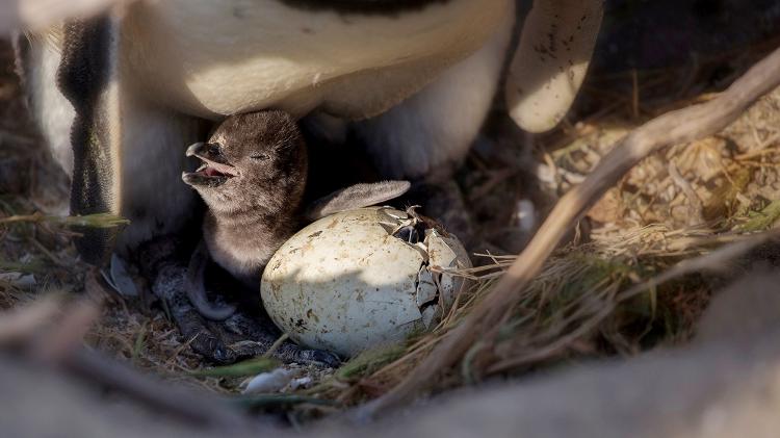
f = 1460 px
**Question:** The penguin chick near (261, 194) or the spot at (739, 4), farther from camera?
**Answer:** The spot at (739, 4)

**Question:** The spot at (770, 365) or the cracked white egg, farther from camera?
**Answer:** The cracked white egg

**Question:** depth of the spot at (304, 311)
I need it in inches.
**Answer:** 18.5 inches

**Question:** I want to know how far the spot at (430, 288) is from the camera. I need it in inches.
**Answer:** 18.4 inches

